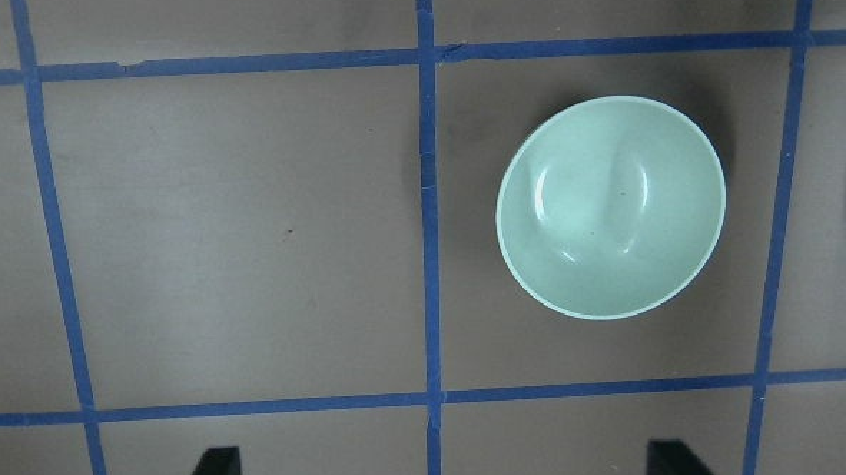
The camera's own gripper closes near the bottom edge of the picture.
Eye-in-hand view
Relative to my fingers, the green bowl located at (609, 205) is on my right.
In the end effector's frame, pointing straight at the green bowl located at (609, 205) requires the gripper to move up.
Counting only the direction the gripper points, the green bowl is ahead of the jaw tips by 28.5 centimetres.
